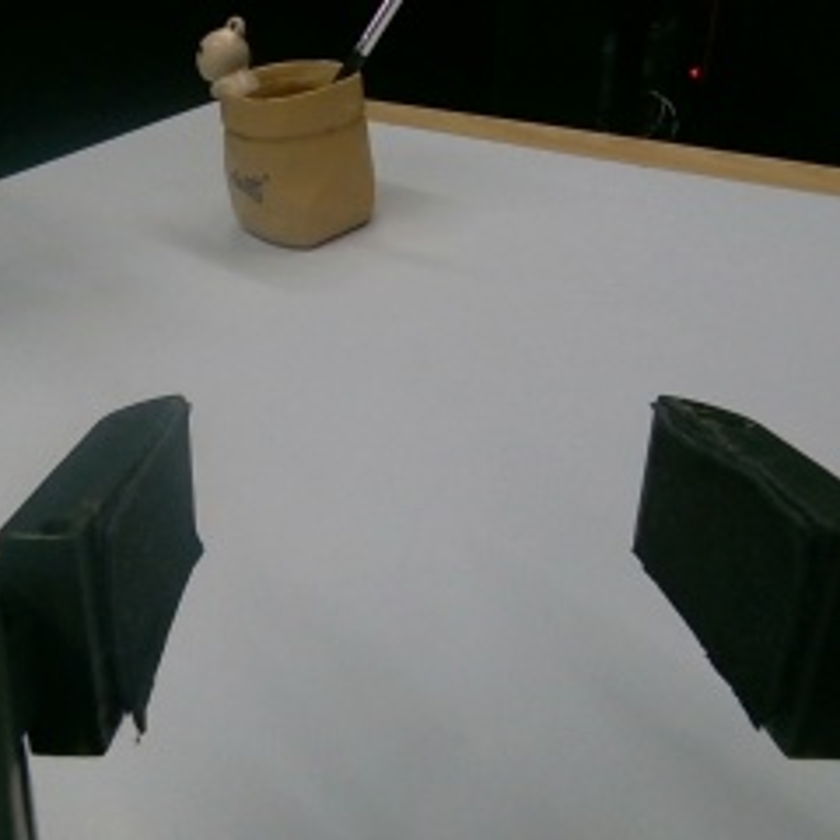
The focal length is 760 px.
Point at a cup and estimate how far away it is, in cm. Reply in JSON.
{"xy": [299, 159], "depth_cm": 37.1}
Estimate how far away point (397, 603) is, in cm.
20.6
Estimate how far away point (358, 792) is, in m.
0.166
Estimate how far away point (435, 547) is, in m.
0.221
